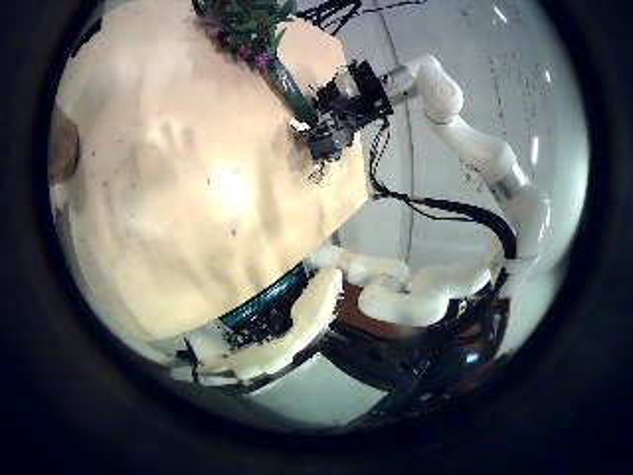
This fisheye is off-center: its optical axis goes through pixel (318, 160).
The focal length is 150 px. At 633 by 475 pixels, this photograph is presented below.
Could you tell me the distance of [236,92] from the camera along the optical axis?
268 mm

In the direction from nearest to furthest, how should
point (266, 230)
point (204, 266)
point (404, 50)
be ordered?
point (204, 266), point (266, 230), point (404, 50)

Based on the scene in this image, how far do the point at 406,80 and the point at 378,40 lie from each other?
97.5 cm

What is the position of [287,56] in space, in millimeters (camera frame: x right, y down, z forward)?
(-87, -292, 363)

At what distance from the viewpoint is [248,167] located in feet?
0.947

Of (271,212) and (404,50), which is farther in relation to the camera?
(404,50)

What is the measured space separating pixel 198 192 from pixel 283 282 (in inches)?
15.17

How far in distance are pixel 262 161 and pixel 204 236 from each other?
191mm

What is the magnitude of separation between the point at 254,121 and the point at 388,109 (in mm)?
301

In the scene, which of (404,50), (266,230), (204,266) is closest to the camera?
(204,266)

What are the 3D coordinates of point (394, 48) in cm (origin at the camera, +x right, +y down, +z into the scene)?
(52.2, -77.0, 80.2)

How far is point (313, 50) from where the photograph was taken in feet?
1.454

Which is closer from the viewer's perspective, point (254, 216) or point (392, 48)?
point (254, 216)

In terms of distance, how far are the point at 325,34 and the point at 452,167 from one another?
1038 millimetres

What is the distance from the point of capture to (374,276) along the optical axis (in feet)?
0.985

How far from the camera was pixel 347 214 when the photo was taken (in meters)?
0.566

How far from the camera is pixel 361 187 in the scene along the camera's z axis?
0.662 meters

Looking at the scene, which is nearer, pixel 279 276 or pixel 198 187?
pixel 198 187

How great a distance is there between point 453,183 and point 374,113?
0.921 metres

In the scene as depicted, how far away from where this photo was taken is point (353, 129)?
364 mm

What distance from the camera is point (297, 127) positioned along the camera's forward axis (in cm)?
34.4

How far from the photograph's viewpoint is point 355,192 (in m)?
0.616

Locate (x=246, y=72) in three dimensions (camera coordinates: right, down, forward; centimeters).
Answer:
(-16.0, -19.4, 28.0)
